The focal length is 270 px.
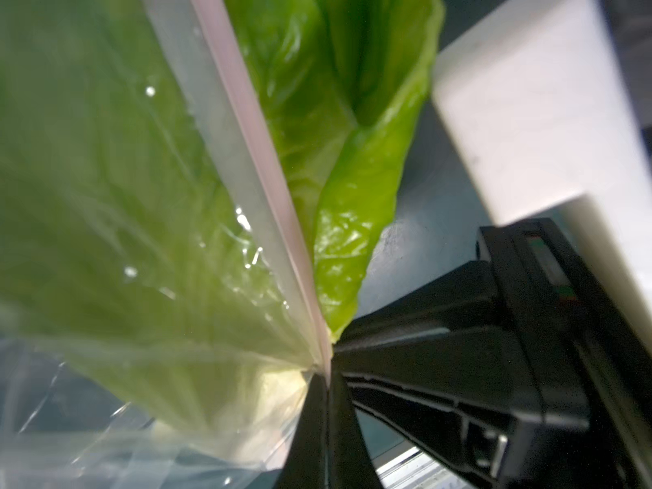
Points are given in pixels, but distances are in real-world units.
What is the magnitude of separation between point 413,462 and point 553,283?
29.7cm

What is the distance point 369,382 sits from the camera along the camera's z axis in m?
0.102

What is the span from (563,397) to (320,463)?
0.210 ft

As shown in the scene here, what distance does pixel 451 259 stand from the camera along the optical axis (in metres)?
0.213

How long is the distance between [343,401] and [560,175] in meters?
0.072

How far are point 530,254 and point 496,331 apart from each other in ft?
0.108

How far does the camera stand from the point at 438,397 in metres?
0.086

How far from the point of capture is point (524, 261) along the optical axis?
0.098 metres

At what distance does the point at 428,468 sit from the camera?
1.037 ft

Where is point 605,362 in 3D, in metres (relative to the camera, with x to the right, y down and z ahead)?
(0.077, 0.031, 0.076)

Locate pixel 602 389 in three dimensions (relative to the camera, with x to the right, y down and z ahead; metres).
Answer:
(0.075, 0.037, 0.074)

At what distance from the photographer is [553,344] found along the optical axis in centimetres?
7.8

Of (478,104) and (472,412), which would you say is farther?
(472,412)

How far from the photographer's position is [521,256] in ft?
0.325

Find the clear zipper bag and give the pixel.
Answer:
(261,169)

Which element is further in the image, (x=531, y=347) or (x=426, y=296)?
(x=426, y=296)

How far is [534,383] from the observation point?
73mm

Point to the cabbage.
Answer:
[346, 190]

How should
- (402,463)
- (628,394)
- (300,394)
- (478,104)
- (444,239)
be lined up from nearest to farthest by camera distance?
(478,104) < (628,394) < (300,394) < (444,239) < (402,463)
